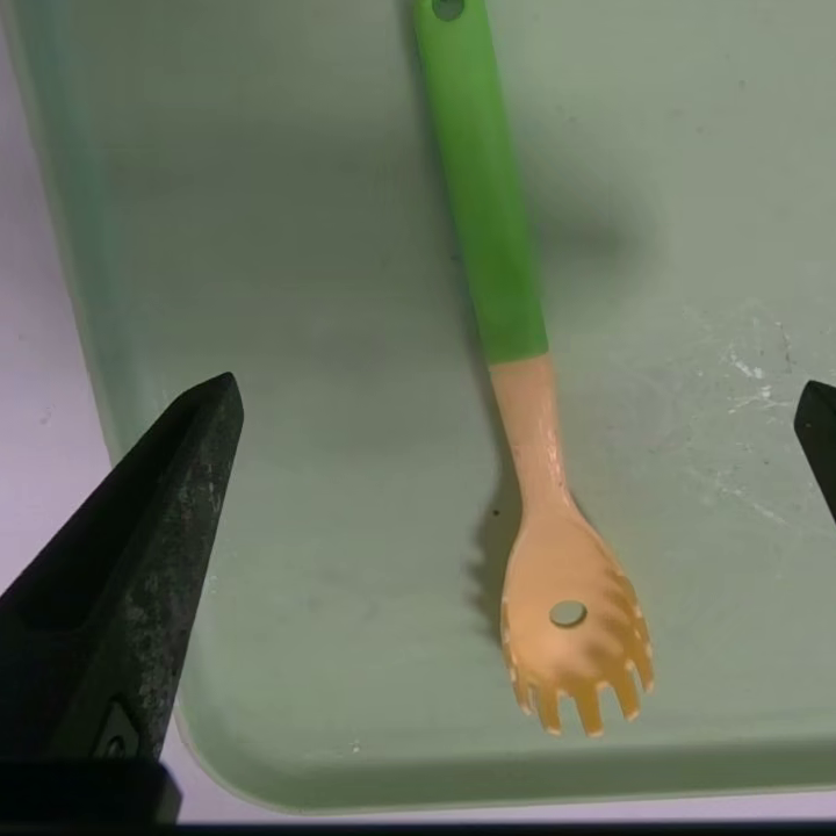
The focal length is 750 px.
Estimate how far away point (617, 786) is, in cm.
21.4
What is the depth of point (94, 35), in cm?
15.0
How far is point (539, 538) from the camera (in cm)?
17.8
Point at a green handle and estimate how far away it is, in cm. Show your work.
Position in the image: (467, 112)
Endpoints: (447, 184), (515, 170)
Span in pixels = √((515 - 447)² + (184 - 170)²) = 69 px
True span ≈ 1.4 cm
Distance from the camera = focal length × true span / span in pixels = 750 × 1.4 / 69 = 15.2 cm
